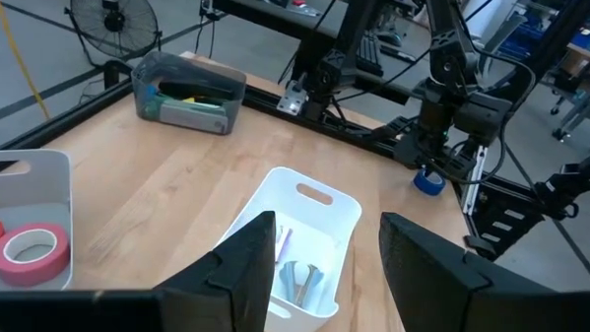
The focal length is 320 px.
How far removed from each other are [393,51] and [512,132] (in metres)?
3.233

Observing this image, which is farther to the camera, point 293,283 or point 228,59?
point 228,59

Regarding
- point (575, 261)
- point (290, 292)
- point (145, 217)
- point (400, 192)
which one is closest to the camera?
point (290, 292)

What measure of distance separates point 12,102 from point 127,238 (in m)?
2.124

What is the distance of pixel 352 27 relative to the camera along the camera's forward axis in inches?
24.36

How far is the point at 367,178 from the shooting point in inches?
25.75

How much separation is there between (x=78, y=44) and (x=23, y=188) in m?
2.927

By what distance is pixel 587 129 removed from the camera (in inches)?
167.57

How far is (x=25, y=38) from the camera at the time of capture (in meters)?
2.488

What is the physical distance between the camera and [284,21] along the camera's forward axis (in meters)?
0.970

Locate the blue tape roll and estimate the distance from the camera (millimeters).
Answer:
(430, 180), 667 millimeters

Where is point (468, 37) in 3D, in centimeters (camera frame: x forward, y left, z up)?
(50.6, -27.8, 20.5)

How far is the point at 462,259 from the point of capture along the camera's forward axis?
7.0cm

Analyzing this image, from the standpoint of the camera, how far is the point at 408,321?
85 millimetres

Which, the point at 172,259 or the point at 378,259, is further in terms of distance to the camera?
the point at 378,259

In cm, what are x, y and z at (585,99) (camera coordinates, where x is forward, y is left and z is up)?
(384.5, -355.1, 81.9)

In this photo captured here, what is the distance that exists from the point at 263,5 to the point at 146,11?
70.97 inches

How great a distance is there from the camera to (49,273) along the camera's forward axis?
1.049 feet
